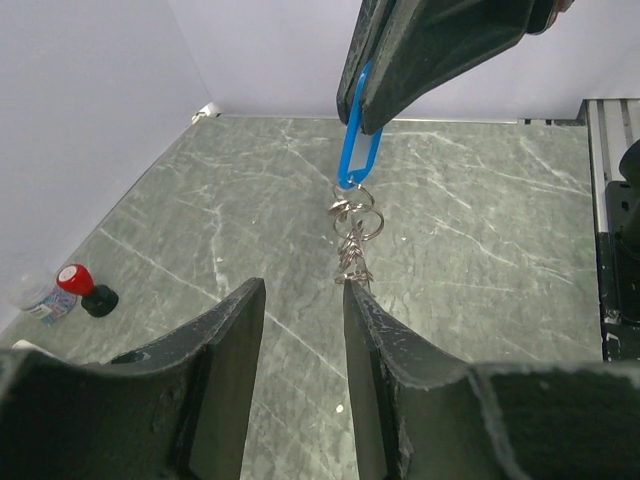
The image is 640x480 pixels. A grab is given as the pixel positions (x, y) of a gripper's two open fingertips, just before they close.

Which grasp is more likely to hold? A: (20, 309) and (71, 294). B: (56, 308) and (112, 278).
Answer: B

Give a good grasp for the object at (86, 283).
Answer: [[66, 304], [102, 272]]

